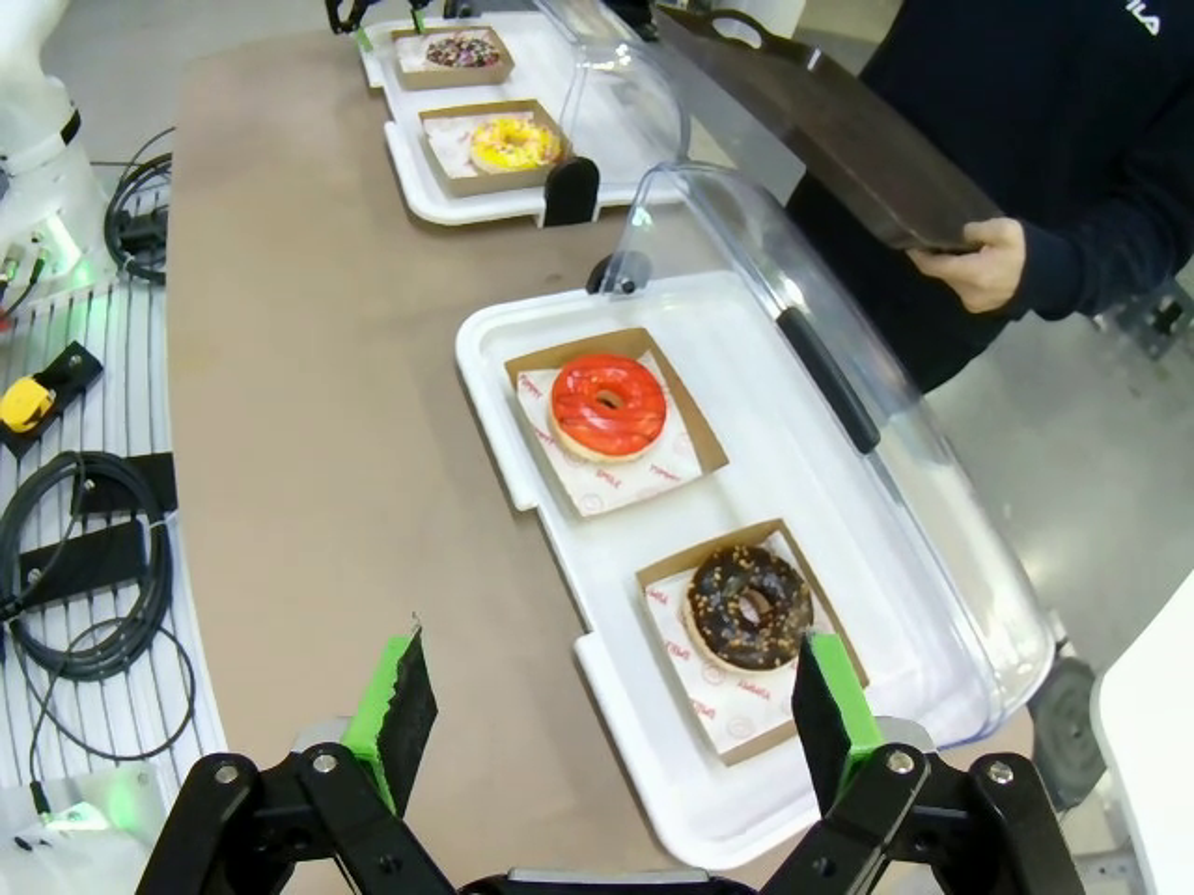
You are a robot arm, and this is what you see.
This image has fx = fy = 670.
To carry something from the chocolate donut at (749, 606) over to the yellow sprinkled donut at (508, 144), which direction in the camera image does the arm travel, left or right? left
Printing this photo line by line beginning at the top, would the red donut at (607, 399) start printing later than the chocolate donut at (749, 606)? no
Suppose the chocolate donut at (749, 606) leans over sideways onto the yellow sprinkled donut at (508, 144). Which side of the chocolate donut at (749, 606) should be propped, right or left, camera's view? left
Trimming the picture strip by strip from its bottom, does the red donut at (607, 399) survive longer than the chocolate donut at (749, 606)? yes
